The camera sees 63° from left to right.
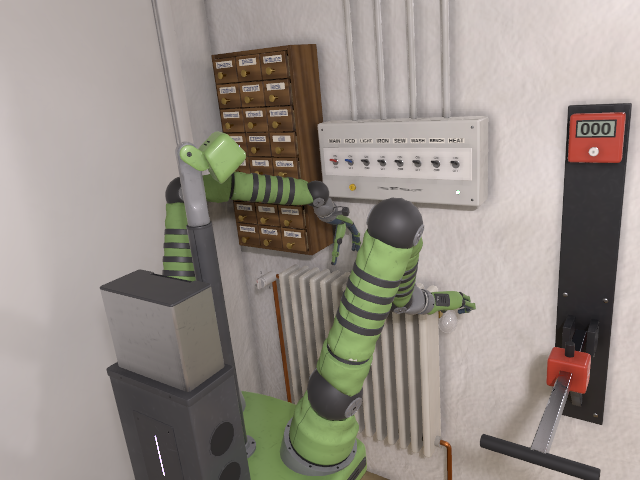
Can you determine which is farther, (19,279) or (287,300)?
(287,300)

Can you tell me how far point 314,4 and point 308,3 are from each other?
0.075 ft

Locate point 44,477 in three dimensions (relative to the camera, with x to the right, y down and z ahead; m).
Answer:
(-0.763, 0.658, 1.452)

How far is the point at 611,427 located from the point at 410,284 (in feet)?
2.815

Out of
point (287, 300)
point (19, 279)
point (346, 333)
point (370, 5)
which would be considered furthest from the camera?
point (287, 300)

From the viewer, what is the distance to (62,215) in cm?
142.0

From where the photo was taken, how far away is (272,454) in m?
1.220

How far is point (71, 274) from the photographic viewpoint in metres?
1.458

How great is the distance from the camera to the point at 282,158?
1692 millimetres

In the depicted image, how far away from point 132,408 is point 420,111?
1.105 metres

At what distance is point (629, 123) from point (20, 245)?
153.9 centimetres

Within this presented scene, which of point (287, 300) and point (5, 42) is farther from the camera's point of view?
point (287, 300)

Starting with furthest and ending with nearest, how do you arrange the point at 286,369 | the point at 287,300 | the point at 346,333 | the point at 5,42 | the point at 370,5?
the point at 286,369, the point at 287,300, the point at 370,5, the point at 5,42, the point at 346,333

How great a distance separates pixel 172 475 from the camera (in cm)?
104.5

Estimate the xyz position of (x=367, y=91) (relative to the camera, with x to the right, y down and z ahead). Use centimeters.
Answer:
(14.7, -46.1, 162.6)

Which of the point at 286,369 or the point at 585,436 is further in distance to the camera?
the point at 286,369

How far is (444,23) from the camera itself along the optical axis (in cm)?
139.9

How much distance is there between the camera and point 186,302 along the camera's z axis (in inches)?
36.47

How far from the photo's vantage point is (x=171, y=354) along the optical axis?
94.5 cm

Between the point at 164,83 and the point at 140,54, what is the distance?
0.114 meters

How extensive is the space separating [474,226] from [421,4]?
65.0cm

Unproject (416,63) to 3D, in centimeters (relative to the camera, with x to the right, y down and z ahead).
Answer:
(27.9, -51.0, 151.4)

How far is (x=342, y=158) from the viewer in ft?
5.401
